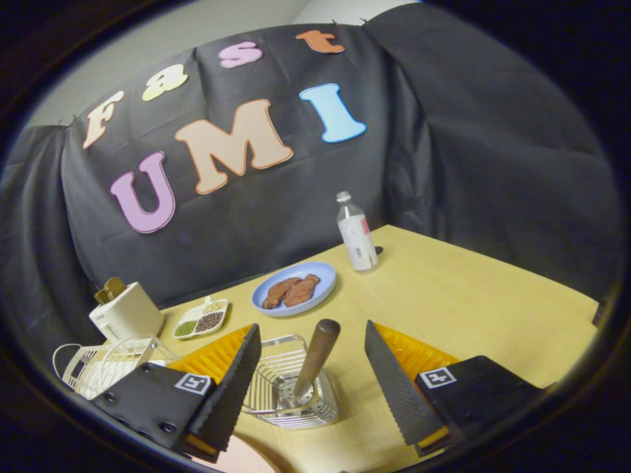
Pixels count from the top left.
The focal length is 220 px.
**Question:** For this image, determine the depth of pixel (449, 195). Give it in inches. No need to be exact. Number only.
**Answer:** 28

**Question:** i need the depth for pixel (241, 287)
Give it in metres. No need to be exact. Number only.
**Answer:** 0.58

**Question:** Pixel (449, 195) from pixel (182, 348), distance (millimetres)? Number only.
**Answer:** 1001

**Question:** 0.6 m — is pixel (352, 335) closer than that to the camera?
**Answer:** Yes

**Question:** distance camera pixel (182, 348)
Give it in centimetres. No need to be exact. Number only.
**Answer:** 34

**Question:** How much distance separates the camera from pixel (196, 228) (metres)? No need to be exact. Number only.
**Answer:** 0.68

